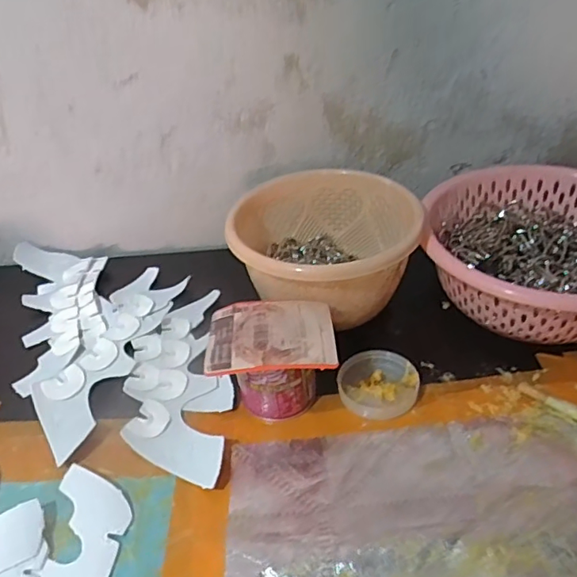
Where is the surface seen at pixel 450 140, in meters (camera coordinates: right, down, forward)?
(0.167, -0.152, 0.551)

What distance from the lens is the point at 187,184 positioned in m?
0.590

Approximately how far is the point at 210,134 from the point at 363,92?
0.527ft

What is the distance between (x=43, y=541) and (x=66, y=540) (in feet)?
0.048

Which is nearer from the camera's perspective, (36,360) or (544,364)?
(544,364)

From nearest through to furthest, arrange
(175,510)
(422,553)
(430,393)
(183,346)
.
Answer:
(422,553)
(175,510)
(430,393)
(183,346)

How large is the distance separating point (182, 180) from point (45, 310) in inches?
7.82

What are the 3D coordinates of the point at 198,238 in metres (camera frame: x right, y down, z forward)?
(-0.106, -0.058, 0.628)

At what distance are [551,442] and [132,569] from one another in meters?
0.306

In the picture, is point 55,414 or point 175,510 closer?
point 175,510

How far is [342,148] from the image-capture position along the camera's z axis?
0.560 metres

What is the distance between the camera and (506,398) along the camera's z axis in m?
0.426

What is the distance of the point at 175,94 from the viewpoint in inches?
20.81

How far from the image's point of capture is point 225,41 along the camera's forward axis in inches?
19.59

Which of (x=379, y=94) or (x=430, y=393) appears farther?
(x=379, y=94)

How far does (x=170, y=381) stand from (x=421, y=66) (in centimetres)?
37.5

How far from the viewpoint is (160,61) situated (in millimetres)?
509

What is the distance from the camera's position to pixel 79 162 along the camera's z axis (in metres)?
0.575

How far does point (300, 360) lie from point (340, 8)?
0.321m

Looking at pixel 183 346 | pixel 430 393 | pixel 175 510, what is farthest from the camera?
pixel 183 346

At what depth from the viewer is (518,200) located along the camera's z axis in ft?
1.805

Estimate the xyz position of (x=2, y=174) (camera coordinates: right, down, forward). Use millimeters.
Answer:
(-311, -124, 582)

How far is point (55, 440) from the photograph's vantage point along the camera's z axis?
428 millimetres
